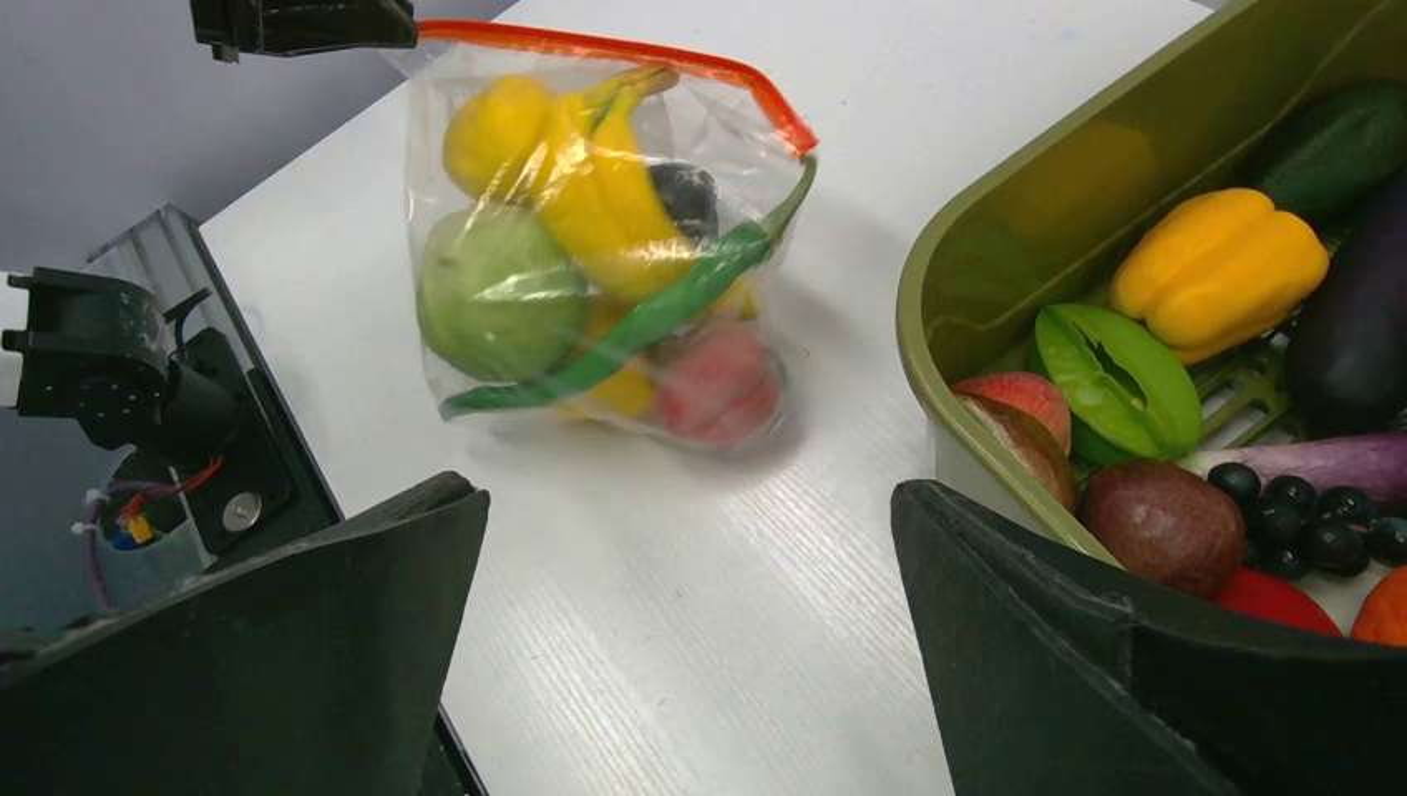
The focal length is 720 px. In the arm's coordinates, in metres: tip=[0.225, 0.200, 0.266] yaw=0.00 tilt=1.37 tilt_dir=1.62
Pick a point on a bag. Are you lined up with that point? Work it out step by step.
Bag: at (613, 161)
Where the gripper would land, going straight down: (808, 658)
Offset right in the image ≈ -0.066 m
Offset up in the image ≈ 0.213 m
Image right, in the arm's axes = (cos(yaw), sin(yaw)) = (cos(0.00), sin(0.00)) = (1.000, 0.000)
Image up, in the arm's axes = (-sin(yaw), cos(yaw)) = (0.000, 1.000)
Move = offset right × image right + offset up × image up = -0.066 × (1.000, 0.000) + 0.213 × (0.000, 1.000) = (-0.066, 0.213) m
New position = tip + move = (0.225, 0.200) + (-0.066, 0.213) = (0.159, 0.413) m
Distance to move = √((-0.066)² + 0.213²) = 0.223 m
Lined up (within 0.02 m)? 0.223 ≥ 0.02, so no
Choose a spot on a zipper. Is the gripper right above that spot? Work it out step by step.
Zipper: at (510, 37)
Where the gripper would land, going straight down: (808, 658)
Offset right in the image ≈ -0.125 m
Offset up in the image ≈ 0.303 m
Image right, in the arm's axes = (cos(yaw), sin(yaw)) = (cos(0.00), sin(0.00)) = (1.000, 0.000)
Image up, in the arm's axes = (-sin(yaw), cos(yaw)) = (0.000, 1.000)
Move = offset right × image right + offset up × image up = -0.125 × (1.000, 0.000) + 0.303 × (0.000, 1.000) = (-0.125, 0.303) m
New position = tip + move = (0.225, 0.200) + (-0.125, 0.303) = (0.100, 0.503) m
Distance to move = √((-0.125)² + 0.303²) = 0.328 m
Lined up (within 0.02 m)? 0.328 ≥ 0.02, so no
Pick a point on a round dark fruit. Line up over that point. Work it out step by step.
Round dark fruit: at (1286, 488)
Where the gripper would land, going straight down: (808, 658)
Offset right in the image ≈ 0.210 m
Offset up in the image ≈ 0.051 m
Image right, in the arm's axes = (cos(yaw), sin(yaw)) = (cos(0.00), sin(0.00)) = (1.000, 0.000)
Image up, in the arm's axes = (-sin(yaw), cos(yaw)) = (0.000, 1.000)
Move = offset right × image right + offset up × image up = 0.210 × (1.000, 0.000) + 0.051 × (0.000, 1.000) = (0.210, 0.051) m
New position = tip + move = (0.225, 0.200) + (0.210, 0.051) = (0.435, 0.251) m
Distance to move = √(0.210² + 0.051²) = 0.216 m
Lined up before the move (within 0.02 m)? 0.216 ≥ 0.02, so no
